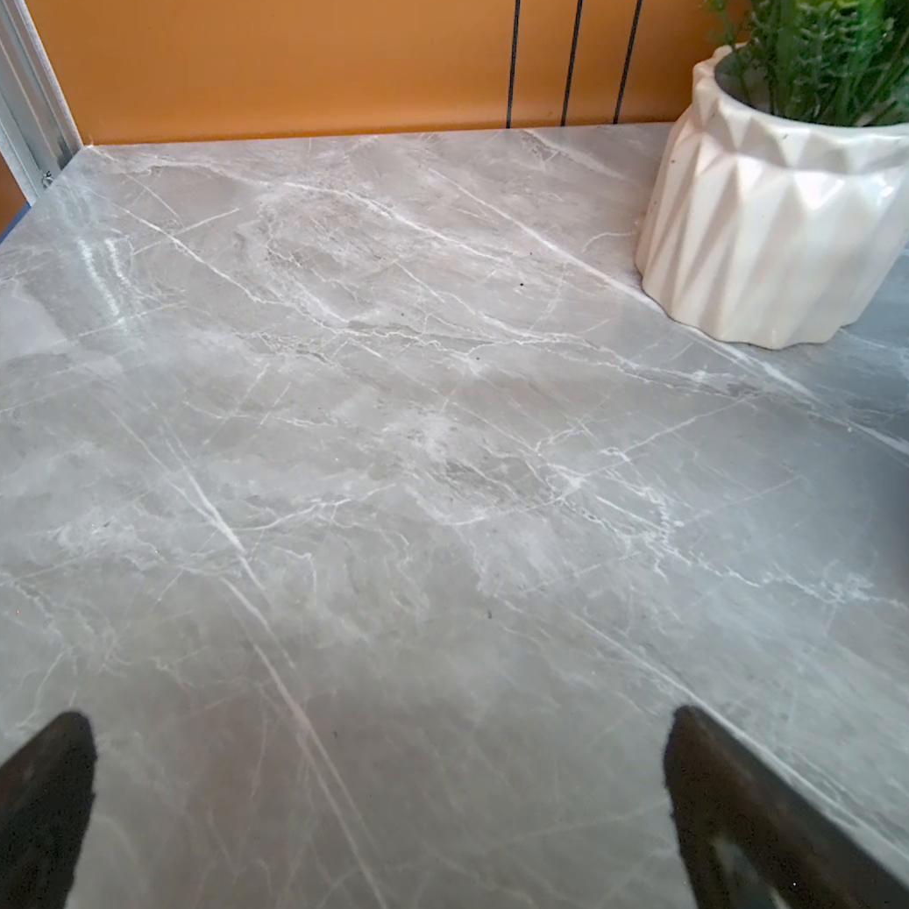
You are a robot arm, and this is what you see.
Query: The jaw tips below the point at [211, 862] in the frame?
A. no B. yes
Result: A. no
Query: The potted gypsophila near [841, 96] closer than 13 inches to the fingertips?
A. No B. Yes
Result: B. Yes
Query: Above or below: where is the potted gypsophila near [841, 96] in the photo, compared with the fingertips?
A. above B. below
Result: A. above
